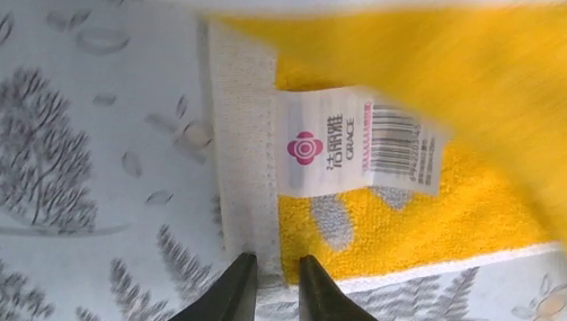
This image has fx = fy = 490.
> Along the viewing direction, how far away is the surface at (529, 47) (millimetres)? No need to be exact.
128 millimetres
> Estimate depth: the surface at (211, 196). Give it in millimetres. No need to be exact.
137 millimetres
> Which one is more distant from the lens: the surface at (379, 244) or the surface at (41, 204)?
the surface at (379, 244)
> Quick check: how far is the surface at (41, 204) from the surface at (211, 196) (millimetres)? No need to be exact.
45 millimetres
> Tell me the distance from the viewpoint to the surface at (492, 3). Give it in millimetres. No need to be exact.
123 millimetres
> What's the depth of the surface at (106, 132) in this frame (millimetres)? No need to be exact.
124 millimetres
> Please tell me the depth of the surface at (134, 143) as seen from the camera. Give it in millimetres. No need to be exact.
127 millimetres
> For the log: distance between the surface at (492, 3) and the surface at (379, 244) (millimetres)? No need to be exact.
75 millimetres
